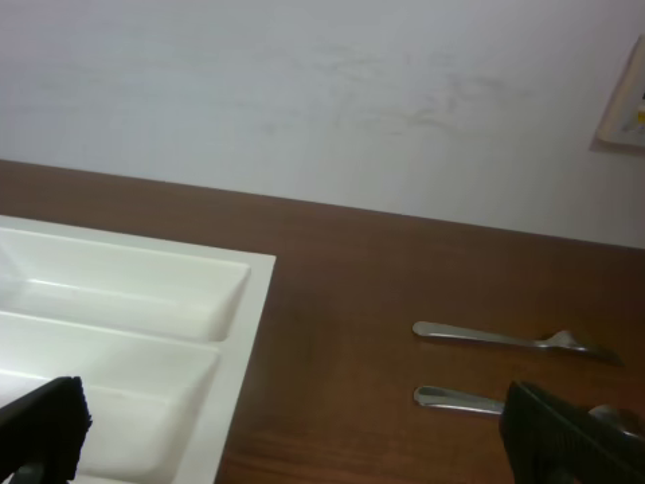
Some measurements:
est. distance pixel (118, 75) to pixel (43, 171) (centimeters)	17.9
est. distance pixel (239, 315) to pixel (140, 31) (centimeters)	41.2
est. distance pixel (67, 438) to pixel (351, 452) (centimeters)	23.1
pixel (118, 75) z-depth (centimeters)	54.5
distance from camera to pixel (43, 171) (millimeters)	586
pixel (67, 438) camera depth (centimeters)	8.5
